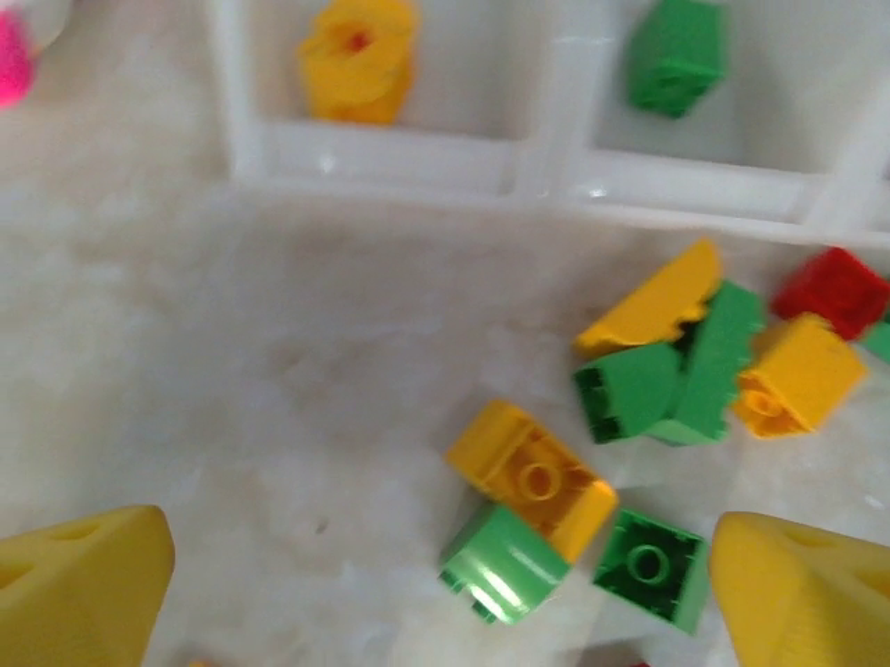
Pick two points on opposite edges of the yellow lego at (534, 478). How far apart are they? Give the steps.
True span ~ 6.0 cm
Edge pixels: (470, 426), (598, 529)
Span in the image = sqrt((598 - 470)**2 + (529 - 426)**2) = 164 px
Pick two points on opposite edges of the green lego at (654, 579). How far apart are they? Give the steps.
True span ~ 3.0 cm
Edge pixels: (643, 607), (675, 528)
Span in the image = sqrt((675 - 643)**2 + (607 - 528)**2) = 85 px
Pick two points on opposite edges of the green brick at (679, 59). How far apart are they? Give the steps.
True span ~ 4.6 cm
Edge pixels: (626, 59), (727, 59)
Span in the image = 727 - 626 = 101 px
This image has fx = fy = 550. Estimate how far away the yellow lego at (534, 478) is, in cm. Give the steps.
Distance = focal length * true span / span in the image = 550 * 6.0 / 164 = 20.1 cm
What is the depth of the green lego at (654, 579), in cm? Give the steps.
Distance = focal length * true span / span in the image = 550 * 3.0 / 85 = 19.4 cm
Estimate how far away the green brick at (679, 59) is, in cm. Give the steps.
Distance = focal length * true span / span in the image = 550 * 4.6 / 101 = 25.0 cm
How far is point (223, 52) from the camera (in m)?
0.180
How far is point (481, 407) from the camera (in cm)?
22.5
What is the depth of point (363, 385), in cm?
22.3
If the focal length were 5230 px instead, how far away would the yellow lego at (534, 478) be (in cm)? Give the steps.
Distance = focal length * true span / span in the image = 5230 * 6.0 / 164 = 191.3 cm
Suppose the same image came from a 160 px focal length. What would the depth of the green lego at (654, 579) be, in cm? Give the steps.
Distance = focal length * true span / span in the image = 160 * 3.0 / 85 = 5.6 cm
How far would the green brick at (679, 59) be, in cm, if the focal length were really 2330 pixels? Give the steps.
Distance = focal length * true span / span in the image = 2330 * 4.6 / 101 = 106.1 cm
